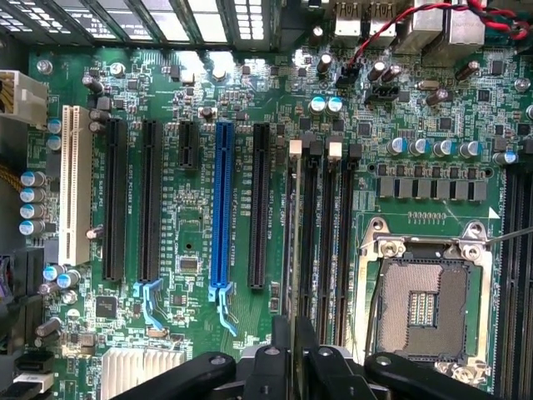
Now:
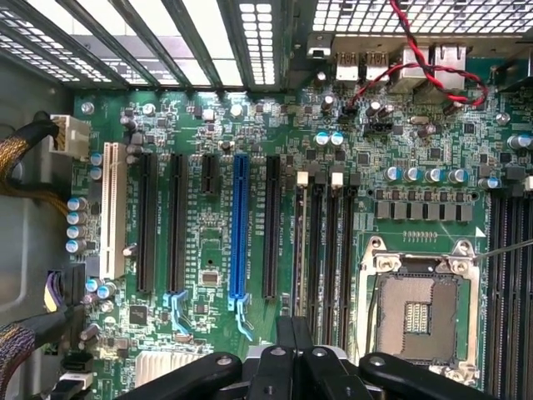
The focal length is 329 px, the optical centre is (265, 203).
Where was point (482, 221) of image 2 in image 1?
[497, 200]
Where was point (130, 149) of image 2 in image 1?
[94, 114]
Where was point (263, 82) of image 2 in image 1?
[250, 36]
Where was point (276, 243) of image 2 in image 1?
[264, 225]
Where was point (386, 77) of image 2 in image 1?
[393, 28]
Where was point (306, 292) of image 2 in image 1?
[298, 280]
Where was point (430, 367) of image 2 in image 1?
[436, 364]
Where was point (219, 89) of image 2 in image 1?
[199, 47]
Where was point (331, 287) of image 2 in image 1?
[326, 275]
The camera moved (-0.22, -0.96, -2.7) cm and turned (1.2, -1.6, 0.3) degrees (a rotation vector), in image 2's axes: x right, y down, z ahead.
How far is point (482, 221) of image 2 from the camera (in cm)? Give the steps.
Same point in image 1: (497, 200)
Lens distortion: small
Corrected for the turn = (497, 200) rotated by (-1.2, 1.6, -0.3) degrees = (511, 206)
Disparity in x = 511 - 482 = 29 px
Pixels from centre = 511 - 265 = 246 px
Depth = (focal length * move right - pixels from centre * move ahead) / disparity = (329 * (-0.22) - 246 * (-2.7)) / 29 = (-72.38 - (-664.2)) / 29 = 591.82 / 29 = 20.4 cm
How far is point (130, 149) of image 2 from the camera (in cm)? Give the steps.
Same point in image 1: (94, 114)
Lens distortion: small
Corrected for the turn = (94, 114) rotated by (-1.2, 1.6, -0.3) degrees = (106, 123)
Disparity in y = 123 - 149 = -26 px
Pixels from centre = 123 - 203 = -80 px
Depth = (focal length * move down - pixels from centre * move ahead) / disparity = (329 * (-0.96) - (-80) * (-2.7)) / (-26) = (-315.84 - 216) / (-26) = -531.84 / (-26) = 20.5 cm
